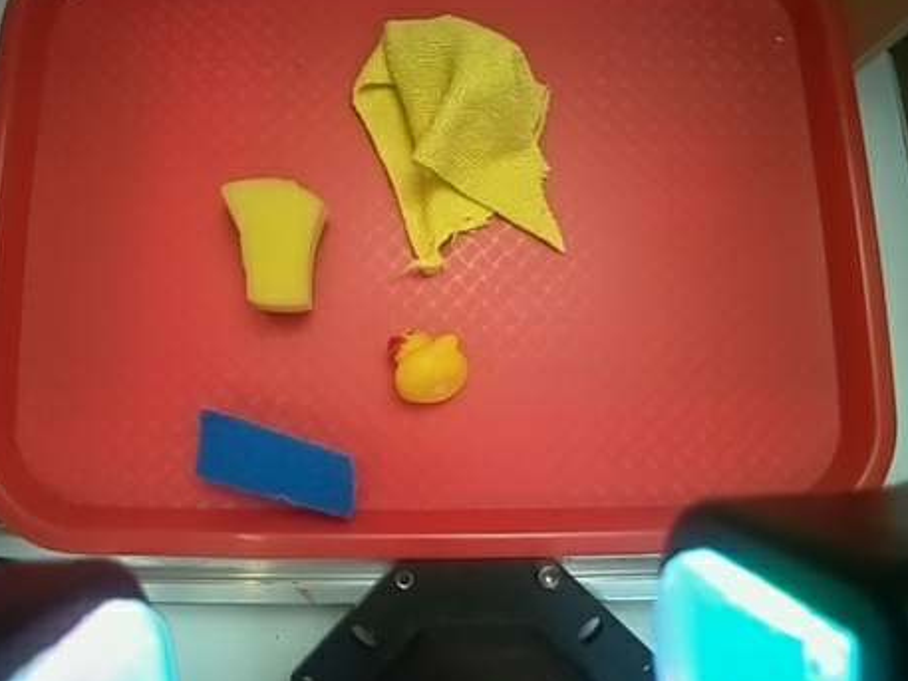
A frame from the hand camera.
1. Determine the physical width of the yellow duck.
[1] 2.3 in
[2] 0.7 in
[3] 1.2 in
[4] 0.3 in
[3] 1.2 in
2. Judging from the image, how far is the red tray at pixel [809, 245] from the yellow duck at pixel [428, 368]?
[1] 5.2 in
[2] 7.6 in
[3] 3.5 in
[2] 7.6 in
3. For this image, determine the depth of the yellow sponge.
[1] 5.6 in
[2] 1.4 in
[3] 11.1 in
[4] 2.9 in
[3] 11.1 in
